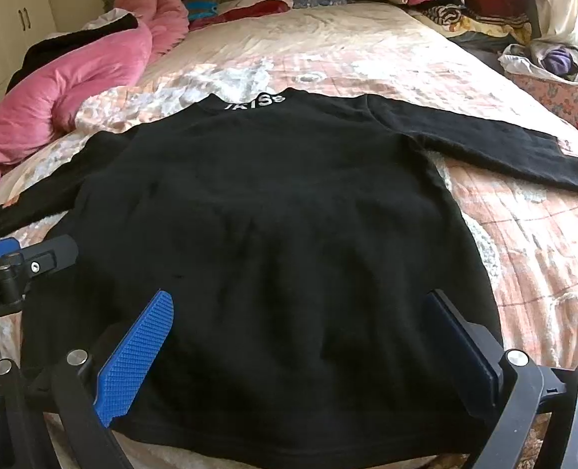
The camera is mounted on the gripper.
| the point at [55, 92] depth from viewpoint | 560 millimetres |
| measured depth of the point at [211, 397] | 175 millimetres |
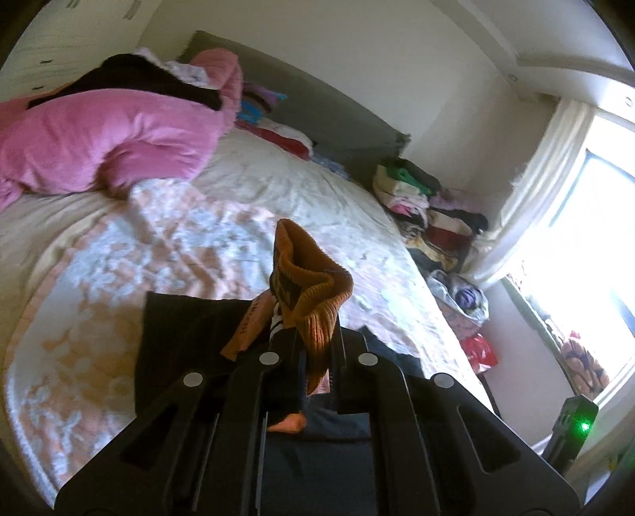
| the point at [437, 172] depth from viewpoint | 2283 millimetres |
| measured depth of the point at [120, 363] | 181 millimetres |
